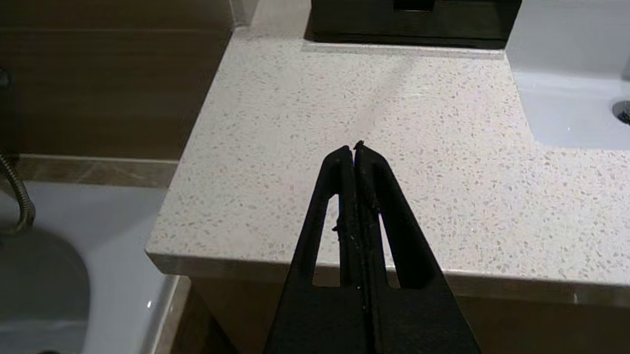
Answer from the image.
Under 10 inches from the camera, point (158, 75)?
no
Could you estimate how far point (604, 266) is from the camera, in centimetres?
28.7 centimetres
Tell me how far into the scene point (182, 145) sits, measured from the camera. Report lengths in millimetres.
680 millimetres
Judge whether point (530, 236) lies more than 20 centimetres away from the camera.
yes
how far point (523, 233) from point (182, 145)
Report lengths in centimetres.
53.6 centimetres
